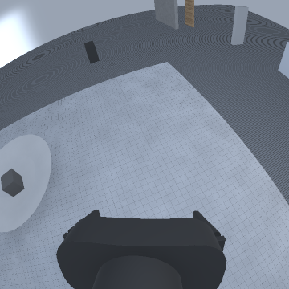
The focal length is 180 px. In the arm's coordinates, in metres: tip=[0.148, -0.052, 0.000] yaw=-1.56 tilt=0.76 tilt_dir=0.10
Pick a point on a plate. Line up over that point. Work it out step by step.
Plate: at (33, 175)
Going straight down, the gripper lands at: (152, 225)
Error right in the image ≈ -0.219 m
Error up in the image ≈ 0.073 m
Image right, in the arm's axes = (cos(yaw), sin(yaw)) = (cos(-1.56), sin(-1.56)) = (0.011, -1.000)
Image up, in the arm's axes = (-sin(yaw), cos(yaw)) = (1.000, 0.011)
Move = error right × image right + error up × image up = -0.219 × (0.011, -1.000) + 0.073 × (1.000, 0.011) = (0.071, 0.220) m
Goal = tip + move = (0.148, -0.052) + (0.071, 0.220) = (0.219, 0.168) m
Length of the move = √(0.071² + 0.220²) = 0.231 m
Lined up to begin with (within 0.02 m)? 0.231 ≥ 0.02, so no
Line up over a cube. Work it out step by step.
Cube: at (12, 182)
Going straight down, the gripper lands at: (152, 225)
Error right in the image ≈ -0.236 m
Error up in the image ≈ 0.044 m
Image right, in the arm's axes = (cos(yaw), sin(yaw)) = (cos(-1.56), sin(-1.56)) = (0.011, -1.000)
Image up, in the arm's axes = (-sin(yaw), cos(yaw)) = (1.000, 0.011)
Move = error right × image right + error up × image up = -0.236 × (0.011, -1.000) + 0.044 × (1.000, 0.011) = (0.041, 0.236) m
Goal = tip + move = (0.148, -0.052) + (0.041, 0.236) = (0.189, 0.184) m
Length of the move = √(0.041² + 0.236²) = 0.240 m
Lined up to begin with (within 0.02 m)? 0.240 ≥ 0.02, so no
